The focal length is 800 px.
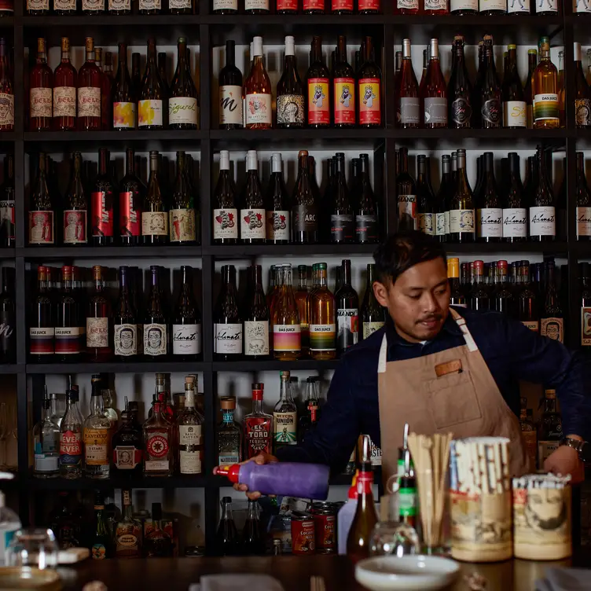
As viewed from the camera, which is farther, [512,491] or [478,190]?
[478,190]

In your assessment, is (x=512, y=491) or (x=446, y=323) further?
(x=446, y=323)

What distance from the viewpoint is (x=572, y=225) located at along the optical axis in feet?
7.88

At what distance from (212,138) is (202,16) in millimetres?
360

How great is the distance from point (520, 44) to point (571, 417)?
1.44 meters

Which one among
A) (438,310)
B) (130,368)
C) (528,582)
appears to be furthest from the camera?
(130,368)

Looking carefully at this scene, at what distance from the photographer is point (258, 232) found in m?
2.39

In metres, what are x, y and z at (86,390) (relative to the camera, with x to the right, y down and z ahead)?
(-0.68, 0.31, 2.61)

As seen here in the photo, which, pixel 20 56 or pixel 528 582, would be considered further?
pixel 20 56

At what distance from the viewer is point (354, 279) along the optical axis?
8.57 ft

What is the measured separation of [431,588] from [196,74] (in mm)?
2020

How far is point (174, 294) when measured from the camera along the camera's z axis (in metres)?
2.60

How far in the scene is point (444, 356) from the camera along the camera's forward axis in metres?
1.83

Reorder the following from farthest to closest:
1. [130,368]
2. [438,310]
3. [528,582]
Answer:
[130,368], [438,310], [528,582]

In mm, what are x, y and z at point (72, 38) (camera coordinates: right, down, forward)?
(-700, -806, 2518)

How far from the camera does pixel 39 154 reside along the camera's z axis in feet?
8.25

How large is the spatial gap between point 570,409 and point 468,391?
220 mm

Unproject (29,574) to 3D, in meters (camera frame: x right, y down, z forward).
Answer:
(-0.35, 0.36, 1.05)

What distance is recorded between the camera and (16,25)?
235cm

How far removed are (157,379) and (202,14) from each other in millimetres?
1098

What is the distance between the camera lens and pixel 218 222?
2379 millimetres

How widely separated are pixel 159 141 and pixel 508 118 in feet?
3.49

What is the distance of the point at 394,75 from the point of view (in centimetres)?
255
